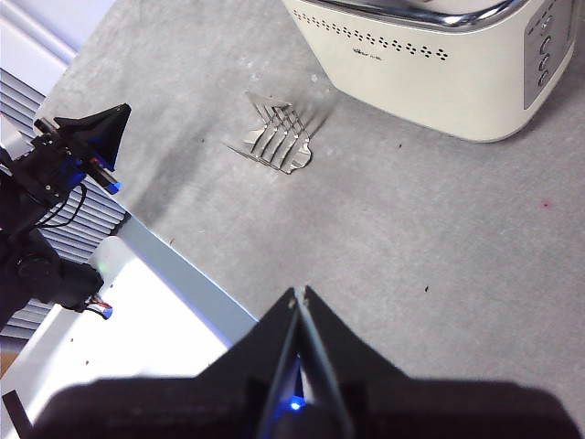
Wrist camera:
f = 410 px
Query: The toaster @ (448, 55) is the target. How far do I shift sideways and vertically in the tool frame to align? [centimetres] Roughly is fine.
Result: right by 11, up by 7
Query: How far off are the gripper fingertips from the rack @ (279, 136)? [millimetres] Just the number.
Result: 445
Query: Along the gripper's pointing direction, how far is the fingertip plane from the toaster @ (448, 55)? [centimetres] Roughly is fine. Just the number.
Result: 23
